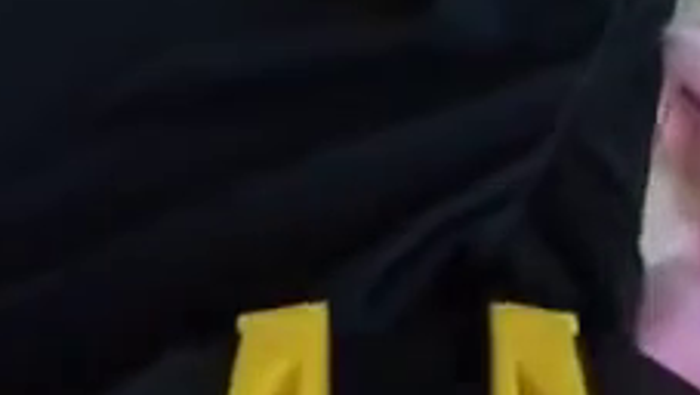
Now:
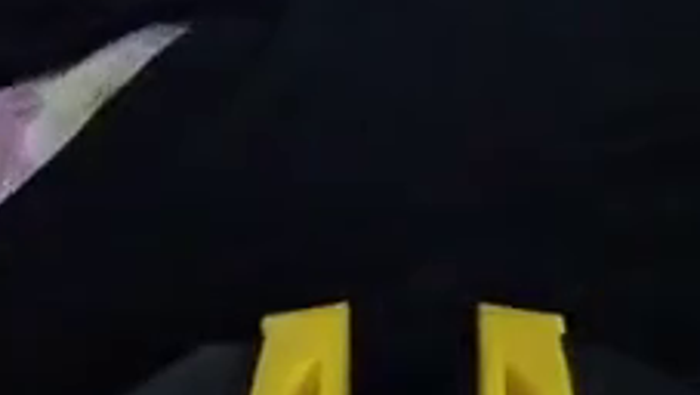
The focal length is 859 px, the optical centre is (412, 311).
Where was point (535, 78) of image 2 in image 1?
out of view
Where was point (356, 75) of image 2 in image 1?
out of view
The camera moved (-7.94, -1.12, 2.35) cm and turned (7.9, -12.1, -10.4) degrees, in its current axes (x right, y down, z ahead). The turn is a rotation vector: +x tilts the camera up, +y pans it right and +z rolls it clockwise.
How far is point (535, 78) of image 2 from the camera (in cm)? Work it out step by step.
In image 1: out of view, so can't triangulate
Depth by eye ≈ 30.9 cm
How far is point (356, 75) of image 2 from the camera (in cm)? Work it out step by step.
In image 1: out of view, so can't triangulate
Depth by eye ≈ 32.4 cm
